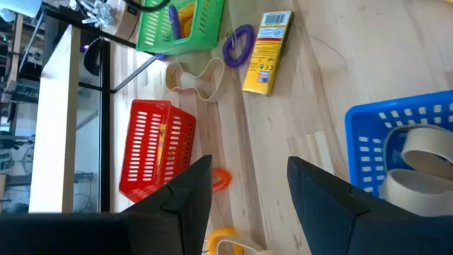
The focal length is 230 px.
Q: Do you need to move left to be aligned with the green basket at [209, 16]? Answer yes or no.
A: yes
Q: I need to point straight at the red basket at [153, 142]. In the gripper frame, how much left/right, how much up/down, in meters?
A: 0.141 m left / 0.102 m down
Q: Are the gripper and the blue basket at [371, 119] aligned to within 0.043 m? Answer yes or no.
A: no
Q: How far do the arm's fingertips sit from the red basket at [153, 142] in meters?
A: 0.321 m
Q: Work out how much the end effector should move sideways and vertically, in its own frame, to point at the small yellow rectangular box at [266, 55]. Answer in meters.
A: 0.033 m right / 0.045 m up
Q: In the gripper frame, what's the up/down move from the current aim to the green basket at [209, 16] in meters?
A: 0.093 m up
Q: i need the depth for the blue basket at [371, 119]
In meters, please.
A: 0.156 m
